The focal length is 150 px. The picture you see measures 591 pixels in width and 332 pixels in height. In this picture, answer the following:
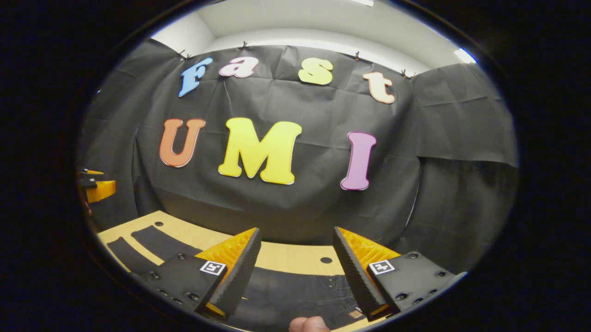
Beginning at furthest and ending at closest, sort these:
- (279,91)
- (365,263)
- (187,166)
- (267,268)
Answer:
1. (279,91)
2. (187,166)
3. (267,268)
4. (365,263)

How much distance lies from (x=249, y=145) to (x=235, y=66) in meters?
0.621

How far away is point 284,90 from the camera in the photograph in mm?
680

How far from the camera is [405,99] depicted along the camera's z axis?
701mm

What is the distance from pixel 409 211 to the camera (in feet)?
2.276

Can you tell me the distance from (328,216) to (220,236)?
1.897 feet

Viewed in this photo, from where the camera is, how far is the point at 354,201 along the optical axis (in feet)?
2.284

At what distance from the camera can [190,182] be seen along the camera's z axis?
606 millimetres

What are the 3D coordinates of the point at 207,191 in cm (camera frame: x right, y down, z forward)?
(-44.0, 12.0, 62.3)

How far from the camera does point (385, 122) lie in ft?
2.261

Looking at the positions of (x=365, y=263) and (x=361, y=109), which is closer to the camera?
(x=365, y=263)

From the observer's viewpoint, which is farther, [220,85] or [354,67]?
[354,67]

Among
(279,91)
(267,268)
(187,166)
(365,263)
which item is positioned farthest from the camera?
(279,91)

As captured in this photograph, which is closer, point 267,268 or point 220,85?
point 267,268

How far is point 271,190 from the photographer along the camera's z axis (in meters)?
0.650

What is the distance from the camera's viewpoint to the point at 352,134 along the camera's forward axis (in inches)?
26.70

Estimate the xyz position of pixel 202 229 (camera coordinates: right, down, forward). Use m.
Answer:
(-0.528, 0.377, 0.636)

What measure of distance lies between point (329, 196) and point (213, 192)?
0.563 meters

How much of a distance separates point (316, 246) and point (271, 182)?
461mm

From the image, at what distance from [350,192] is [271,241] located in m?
0.499

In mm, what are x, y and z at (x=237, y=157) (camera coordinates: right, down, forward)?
(-277, -66, 640)

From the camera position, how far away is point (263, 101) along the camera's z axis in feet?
2.174

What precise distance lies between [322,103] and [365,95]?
0.293 m
